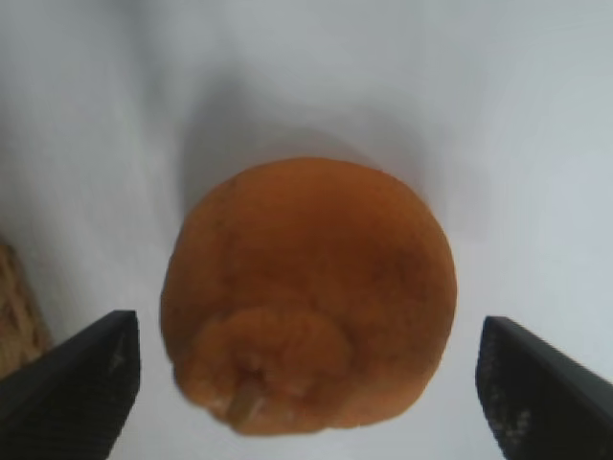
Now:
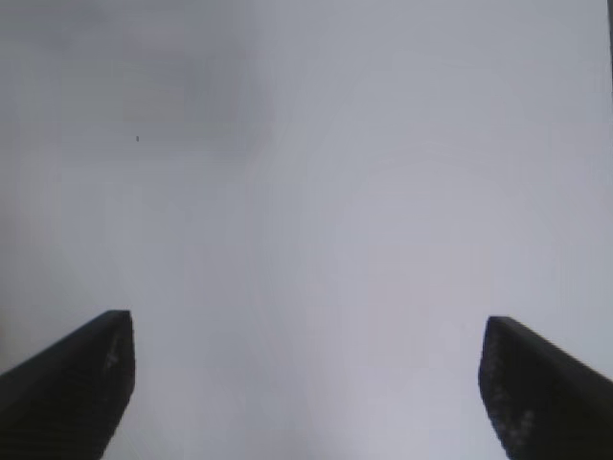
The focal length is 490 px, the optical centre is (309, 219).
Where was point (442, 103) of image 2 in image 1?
out of view
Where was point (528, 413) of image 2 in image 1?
on the gripper
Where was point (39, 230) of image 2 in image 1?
[173, 132]
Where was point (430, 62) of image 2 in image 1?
out of view
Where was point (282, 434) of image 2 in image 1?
out of view
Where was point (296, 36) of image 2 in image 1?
out of view
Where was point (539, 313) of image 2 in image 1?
out of view
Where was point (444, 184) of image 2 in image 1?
out of view
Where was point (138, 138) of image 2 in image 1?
out of view
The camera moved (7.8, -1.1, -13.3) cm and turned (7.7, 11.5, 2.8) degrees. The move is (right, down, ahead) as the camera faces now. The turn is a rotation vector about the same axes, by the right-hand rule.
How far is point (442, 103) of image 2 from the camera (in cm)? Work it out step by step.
Match in image 1: out of view, so can't triangulate
Depth ≈ 28.5 cm
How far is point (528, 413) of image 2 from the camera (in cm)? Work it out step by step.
Match in image 1: it moves with the camera, so can't triangulate
Depth ≈ 10.1 cm
